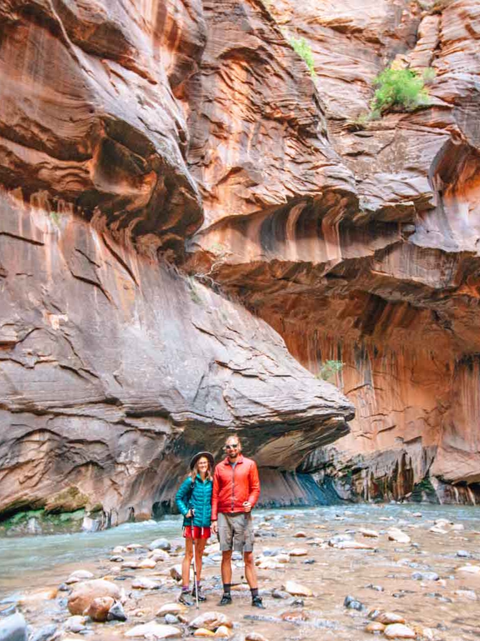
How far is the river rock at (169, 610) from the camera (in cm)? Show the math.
Endpoints: (156, 611), (186, 609)
True size ≈ 19.9 cm
Apparent size = √((186 - 156)² + (611 - 609)²) = 30 px
Focal length ≈ 550 px
Depth = focal length × true size / apparent size = 550 × 19.9 / 30 = 364.8 cm
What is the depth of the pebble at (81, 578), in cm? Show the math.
Endpoints: (64, 582), (93, 574)
True size ≈ 25.2 cm
Apparent size = √((93 - 64)² + (582 - 574)²) = 30 px
Depth = focal length × true size / apparent size = 550 × 25.2 / 30 = 462.0 cm
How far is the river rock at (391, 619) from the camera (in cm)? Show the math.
Endpoints: (373, 619), (403, 617)
True size ≈ 18.4 cm
Apparent size = √((403 - 373)² + (619 - 617)²) = 30 px
Depth = focal length × true size / apparent size = 550 × 18.4 / 30 = 337.3 cm
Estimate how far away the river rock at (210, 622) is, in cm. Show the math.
Endpoints: (188, 623), (232, 623)
True size ≈ 26.0 cm
Apparent size = 232 - 188 = 44 px
Depth = focal length × true size / apparent size = 550 × 26.0 / 44 = 325.0 cm
